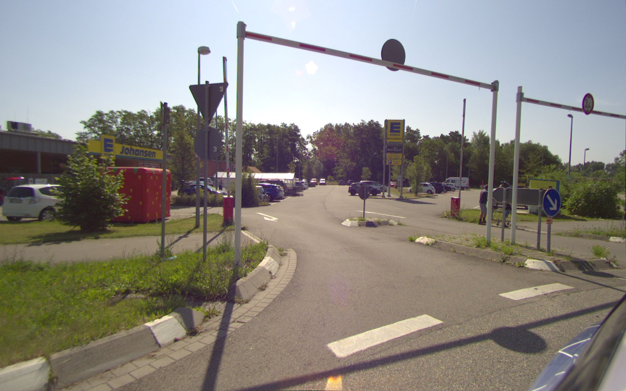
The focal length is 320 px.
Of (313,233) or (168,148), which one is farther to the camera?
(313,233)

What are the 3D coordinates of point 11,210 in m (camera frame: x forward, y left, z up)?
(12.63, 11.59, -0.71)

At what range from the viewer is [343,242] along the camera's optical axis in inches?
334

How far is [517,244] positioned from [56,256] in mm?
10348

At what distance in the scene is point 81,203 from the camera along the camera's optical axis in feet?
32.1

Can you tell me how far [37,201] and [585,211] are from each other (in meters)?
29.7

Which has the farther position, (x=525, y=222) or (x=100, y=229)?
(x=525, y=222)

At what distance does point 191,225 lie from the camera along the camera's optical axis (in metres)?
11.6

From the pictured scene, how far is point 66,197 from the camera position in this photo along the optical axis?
949 centimetres

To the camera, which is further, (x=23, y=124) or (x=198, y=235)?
(x=23, y=124)

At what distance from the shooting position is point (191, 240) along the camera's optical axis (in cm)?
839

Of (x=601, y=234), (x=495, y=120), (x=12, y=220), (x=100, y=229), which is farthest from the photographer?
(x=12, y=220)

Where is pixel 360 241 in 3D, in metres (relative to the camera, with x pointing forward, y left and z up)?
(8.91, -1.43, -1.31)

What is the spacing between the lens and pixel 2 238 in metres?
8.35

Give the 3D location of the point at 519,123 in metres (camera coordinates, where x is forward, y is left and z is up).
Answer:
(7.98, -5.19, 1.62)

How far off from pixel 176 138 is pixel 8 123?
17.2 meters

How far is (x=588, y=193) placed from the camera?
2085 centimetres

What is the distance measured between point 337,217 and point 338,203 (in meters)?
11.2

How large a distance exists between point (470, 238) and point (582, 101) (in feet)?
16.3

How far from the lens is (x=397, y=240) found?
9155 millimetres

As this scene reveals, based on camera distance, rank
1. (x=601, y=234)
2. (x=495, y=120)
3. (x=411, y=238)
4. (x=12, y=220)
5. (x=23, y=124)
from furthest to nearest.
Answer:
(x=23, y=124) → (x=12, y=220) → (x=601, y=234) → (x=411, y=238) → (x=495, y=120)

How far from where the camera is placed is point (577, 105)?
897 cm

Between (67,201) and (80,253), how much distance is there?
11.4ft
